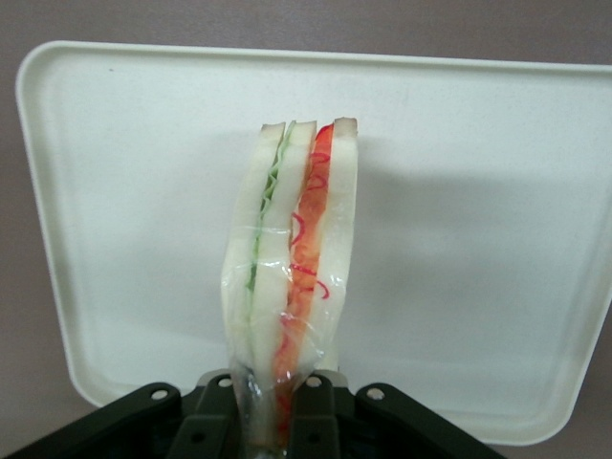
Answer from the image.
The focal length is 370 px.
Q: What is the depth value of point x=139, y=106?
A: 231 mm
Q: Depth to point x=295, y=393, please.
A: 112 mm
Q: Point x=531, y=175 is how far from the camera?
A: 229 mm
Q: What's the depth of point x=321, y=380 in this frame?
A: 118 mm
